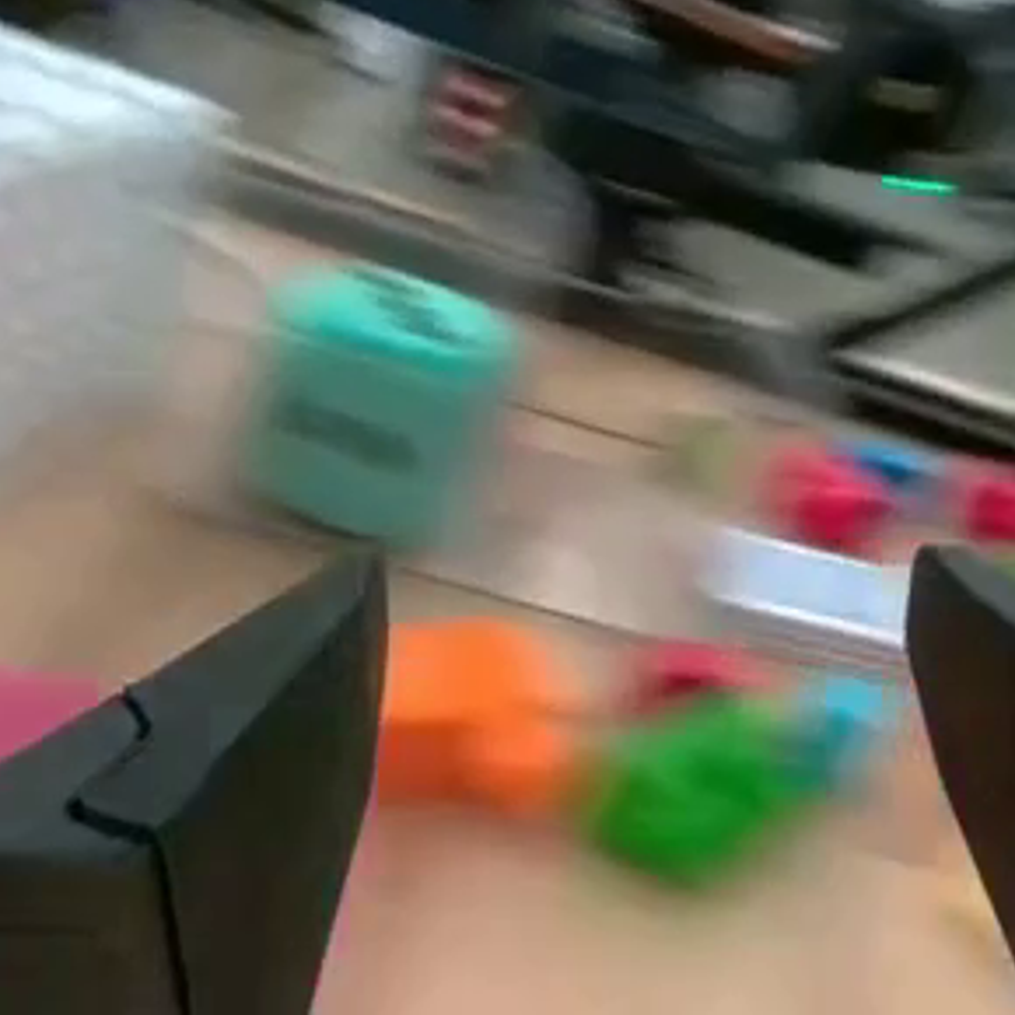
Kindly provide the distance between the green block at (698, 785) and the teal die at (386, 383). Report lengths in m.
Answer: about 0.174 m
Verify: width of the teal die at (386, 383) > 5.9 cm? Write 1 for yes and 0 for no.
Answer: 1
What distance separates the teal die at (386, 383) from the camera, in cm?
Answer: about 40.5 cm
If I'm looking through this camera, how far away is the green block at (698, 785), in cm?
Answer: about 32.5 cm
